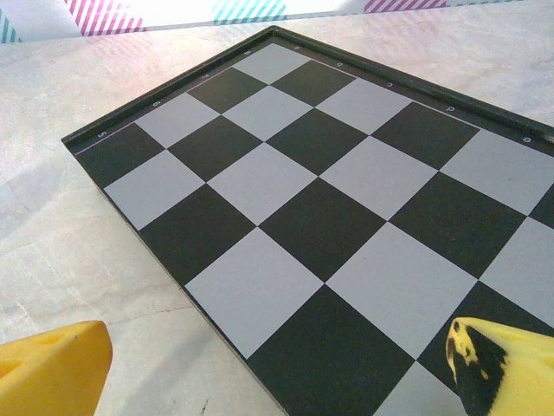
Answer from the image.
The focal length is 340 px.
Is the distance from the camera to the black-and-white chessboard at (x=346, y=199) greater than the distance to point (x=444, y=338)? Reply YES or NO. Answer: YES
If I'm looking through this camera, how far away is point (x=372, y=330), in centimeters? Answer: Roughly 11.8 centimeters.
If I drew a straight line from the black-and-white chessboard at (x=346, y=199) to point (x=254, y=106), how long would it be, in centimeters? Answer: Close to 9.1 centimeters.
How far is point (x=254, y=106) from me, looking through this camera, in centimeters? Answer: Somewhere near 20.8 centimeters.
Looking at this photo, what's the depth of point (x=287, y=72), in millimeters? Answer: Roughly 228 millimeters.
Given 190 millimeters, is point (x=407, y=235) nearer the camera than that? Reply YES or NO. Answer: YES
